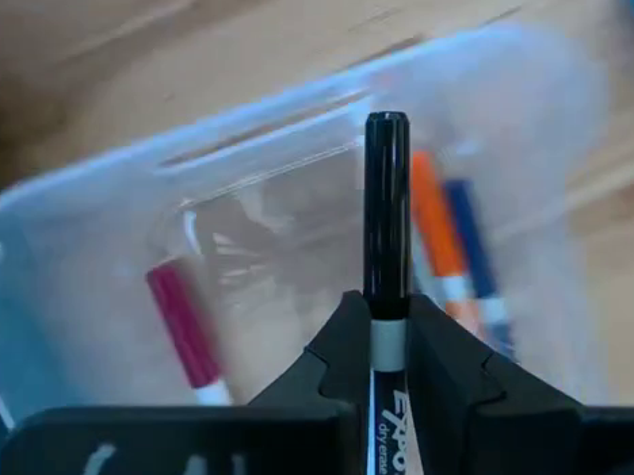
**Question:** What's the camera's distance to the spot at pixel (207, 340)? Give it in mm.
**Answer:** Around 172 mm

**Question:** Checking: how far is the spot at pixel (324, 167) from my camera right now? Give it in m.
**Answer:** Around 0.168 m

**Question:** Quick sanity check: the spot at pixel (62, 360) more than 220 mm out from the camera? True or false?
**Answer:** False

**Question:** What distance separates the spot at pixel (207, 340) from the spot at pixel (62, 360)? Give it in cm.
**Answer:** Around 5.8 cm

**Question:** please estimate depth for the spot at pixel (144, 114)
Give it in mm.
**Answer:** Around 164 mm

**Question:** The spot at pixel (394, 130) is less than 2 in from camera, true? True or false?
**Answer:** False

